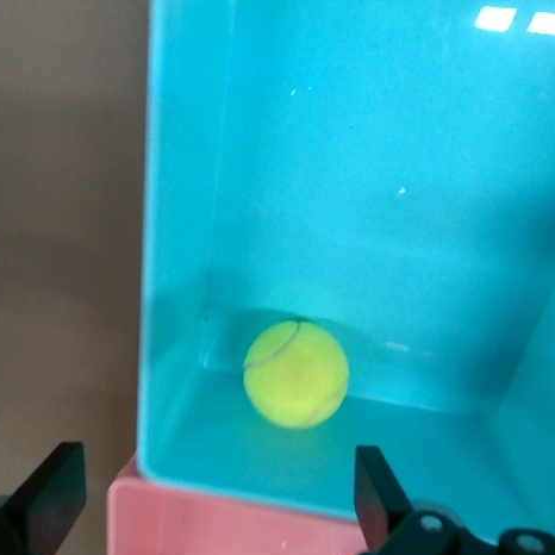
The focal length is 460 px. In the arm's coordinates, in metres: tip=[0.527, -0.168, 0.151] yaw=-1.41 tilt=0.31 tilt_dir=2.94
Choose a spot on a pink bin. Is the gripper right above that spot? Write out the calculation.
Pink bin: pixel (260, 542)
Going straight down, the gripper lands at: (262, 283)
Offset right in the picture ≈ -0.003 m
Offset up in the picture ≈ -0.257 m
Picture right, in the arm's axes = (cos(yaw), sin(yaw)) = (cos(-1.41), sin(-1.41)) = (0.160, -0.987)
Picture up, in the arm's axes = (-sin(yaw), cos(yaw)) = (0.987, 0.160)
Move = offset right × picture right + offset up × picture up = -0.003 × (0.160, -0.987) + (-0.257) × (0.987, 0.160) = (-0.254, -0.038) m
New position = tip + move = (0.527, -0.168) + (-0.254, -0.038) = (0.273, -0.206) m
Length of the move = √((-0.254)² + (-0.038)²) = 0.257 m
Lined up (within 0.02 m)? 0.257 ≥ 0.02, so no
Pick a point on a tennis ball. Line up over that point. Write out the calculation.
Tennis ball: pixel (294, 363)
Going straight down, the gripper lands at: (262, 283)
Offset right in the picture ≈ 0.024 m
Offset up in the picture ≈ -0.029 m
Picture right, in the arm's axes = (cos(yaw), sin(yaw)) = (cos(-1.41), sin(-1.41)) = (0.160, -0.987)
Picture up, in the arm's axes = (-sin(yaw), cos(yaw)) = (0.987, 0.160)
Move = offset right × picture right + offset up × picture up = 0.024 × (0.160, -0.987) + (-0.029) × (0.987, 0.160) = (-0.025, -0.028) m
New position = tip + move = (0.527, -0.168) + (-0.025, -0.028) = (0.502, -0.196) m
Length of the move = √((-0.025)² + (-0.028)²) = 0.038 m
Lined up before the move (within 0.02 m)? 0.038 ≥ 0.02, so no
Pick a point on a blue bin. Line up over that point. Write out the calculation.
Blue bin: pixel (400, 175)
Going straight down, the gripper lands at: (262, 283)
Offset right in the picture ≈ 0.083 m
Offset up in the picture ≈ 0.072 m
Picture right, in the arm's axes = (cos(yaw), sin(yaw)) = (cos(-1.41), sin(-1.41)) = (0.160, -0.987)
Picture up, in the arm's axes = (-sin(yaw), cos(yaw)) = (0.987, 0.160)
Move = offset right × picture right + offset up × picture up = 0.083 × (0.160, -0.987) + 0.072 × (0.987, 0.160) = (0.084, -0.070) m
New position = tip + move = (0.527, -0.168) + (0.084, -0.070) = (0.611, -0.238) m
Length of the move = √(0.084² + (-0.070)²) = 0.109 m
Lined up before the move (within 0.02 m)? 0.109 ≥ 0.02, so no
